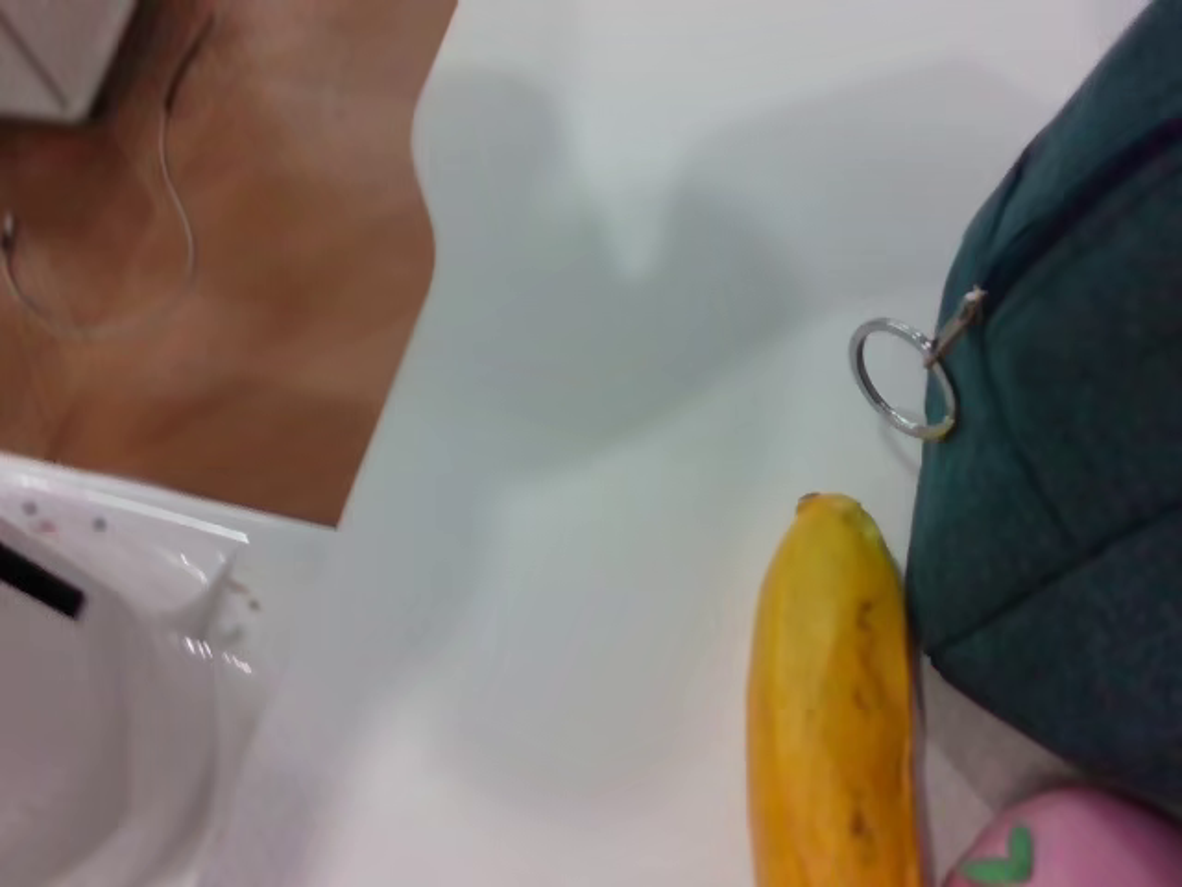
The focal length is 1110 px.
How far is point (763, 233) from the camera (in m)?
0.340
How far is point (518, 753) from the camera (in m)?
0.286
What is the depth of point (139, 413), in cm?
133.6
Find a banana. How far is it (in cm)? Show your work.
Position in the image: (832, 703)
Opposite edges: (747, 696), (913, 687)
Span in pixels = √((913 − 747)² + (696 − 687)²) = 166 px
Actual span ≈ 3.9 cm
Depth = focal length × actual span / span in pixels = 1110 × 3.9 / 166 = 26.1 cm
